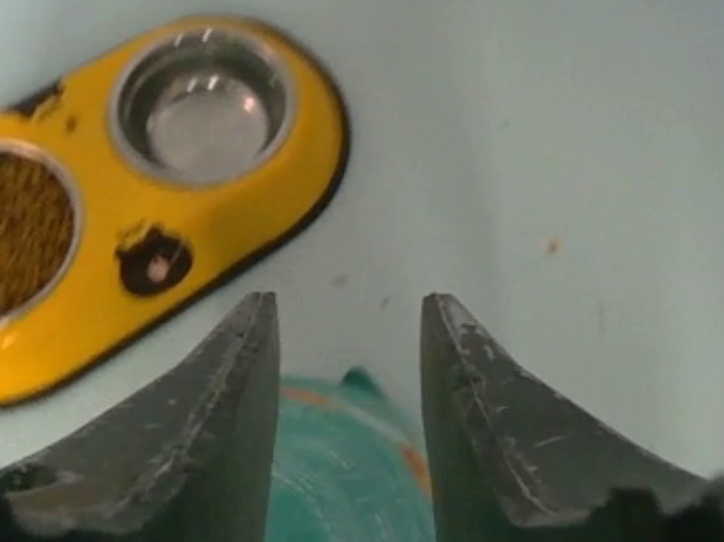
Query: The spot at pixel (474,311) is how far from the camera? Tell me briefly.
Result: Close to 61.8 centimetres.
Query: Please report how much more distance separates the camera from the spot at pixel (626,265) than from the spot at pixel (497,424). Tell me briefly.
Result: Roughly 53.6 centimetres farther from the camera.
Query: Which of the spot at pixel (63,78) and the spot at pixel (574,447) is at the front, depth-wise? Answer in a sentence.
Result: The spot at pixel (574,447) sits closer.
Query: What depth would a depth sensor at the camera report for the spot at pixel (624,311)? Tell me briefly.
Result: Roughly 61.9 centimetres.
Query: Length of the straight line joining the spot at pixel (497,424) and the spot at pixel (63,78)? Tell me briefly.
Result: Around 60.8 centimetres, point to point.
